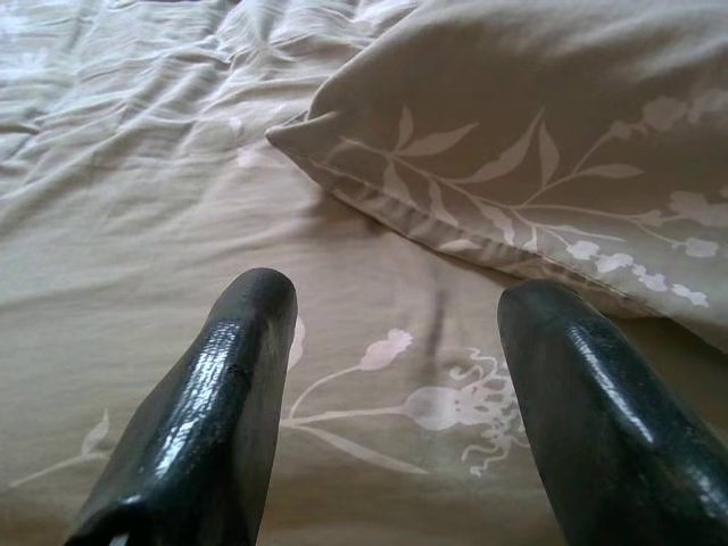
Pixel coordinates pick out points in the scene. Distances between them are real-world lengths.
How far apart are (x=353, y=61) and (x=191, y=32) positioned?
0.921 feet

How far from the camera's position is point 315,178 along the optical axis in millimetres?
312

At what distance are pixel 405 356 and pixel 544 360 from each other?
173 millimetres

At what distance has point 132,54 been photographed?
454 millimetres

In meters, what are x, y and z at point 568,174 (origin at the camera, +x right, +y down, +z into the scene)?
(0.114, -0.059, 0.261)

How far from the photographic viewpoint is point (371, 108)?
11.85 inches

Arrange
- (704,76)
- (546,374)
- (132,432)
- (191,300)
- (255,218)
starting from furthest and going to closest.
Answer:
(255,218), (191,300), (704,76), (546,374), (132,432)

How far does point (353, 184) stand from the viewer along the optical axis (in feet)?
1.017

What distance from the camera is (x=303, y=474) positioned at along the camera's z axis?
225mm

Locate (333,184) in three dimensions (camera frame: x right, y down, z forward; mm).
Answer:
(-25, -62, 312)

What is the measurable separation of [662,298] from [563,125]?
0.354 ft

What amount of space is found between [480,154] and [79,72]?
40.5cm

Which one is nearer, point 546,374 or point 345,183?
point 546,374

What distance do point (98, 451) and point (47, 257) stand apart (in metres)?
0.146

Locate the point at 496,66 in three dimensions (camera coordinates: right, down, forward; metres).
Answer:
(0.073, -0.121, 0.262)

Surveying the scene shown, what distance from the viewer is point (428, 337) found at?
25.8 cm

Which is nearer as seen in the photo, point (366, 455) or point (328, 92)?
point (366, 455)

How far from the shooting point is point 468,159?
29.1cm

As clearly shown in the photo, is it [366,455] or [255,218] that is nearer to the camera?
[366,455]

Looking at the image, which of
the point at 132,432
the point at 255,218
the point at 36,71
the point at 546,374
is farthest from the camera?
the point at 36,71

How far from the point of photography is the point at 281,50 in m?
0.441

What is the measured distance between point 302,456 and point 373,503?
0.137 feet

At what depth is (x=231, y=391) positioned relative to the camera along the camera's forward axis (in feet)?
0.203
